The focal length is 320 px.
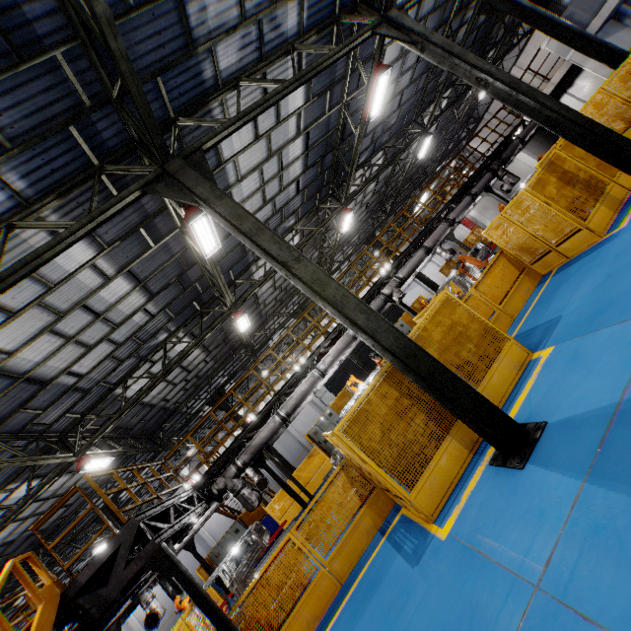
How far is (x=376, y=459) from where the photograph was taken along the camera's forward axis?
5730 millimetres

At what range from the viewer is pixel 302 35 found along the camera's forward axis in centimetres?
823

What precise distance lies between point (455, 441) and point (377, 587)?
113 inches

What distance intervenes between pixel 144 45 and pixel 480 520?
954 centimetres

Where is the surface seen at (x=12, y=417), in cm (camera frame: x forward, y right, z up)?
(895, -860, -289)

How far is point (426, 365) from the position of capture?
16.7 ft

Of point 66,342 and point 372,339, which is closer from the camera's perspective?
point 372,339

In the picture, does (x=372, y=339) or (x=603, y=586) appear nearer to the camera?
(x=603, y=586)

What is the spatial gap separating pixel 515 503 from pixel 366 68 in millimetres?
13759

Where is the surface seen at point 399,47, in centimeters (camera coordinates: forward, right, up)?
(1248, 333, 1059)

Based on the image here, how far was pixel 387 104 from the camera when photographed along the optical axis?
48.2 feet

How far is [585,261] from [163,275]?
38.8ft

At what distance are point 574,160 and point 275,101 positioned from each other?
8.35m

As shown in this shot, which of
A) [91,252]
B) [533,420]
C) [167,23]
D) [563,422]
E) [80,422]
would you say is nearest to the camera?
[563,422]

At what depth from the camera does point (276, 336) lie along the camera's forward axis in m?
27.0

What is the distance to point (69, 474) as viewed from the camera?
1396 centimetres

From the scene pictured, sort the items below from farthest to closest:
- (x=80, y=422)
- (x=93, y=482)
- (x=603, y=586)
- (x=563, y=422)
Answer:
(x=80, y=422), (x=93, y=482), (x=563, y=422), (x=603, y=586)

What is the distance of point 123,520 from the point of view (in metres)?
6.35

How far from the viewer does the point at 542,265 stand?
9.57m

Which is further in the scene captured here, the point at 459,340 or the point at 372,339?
the point at 459,340

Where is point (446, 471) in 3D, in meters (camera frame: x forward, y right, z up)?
(5.73, 2.37, -2.84)

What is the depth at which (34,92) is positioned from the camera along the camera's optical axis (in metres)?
4.93

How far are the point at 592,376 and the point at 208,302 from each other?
41.0 feet
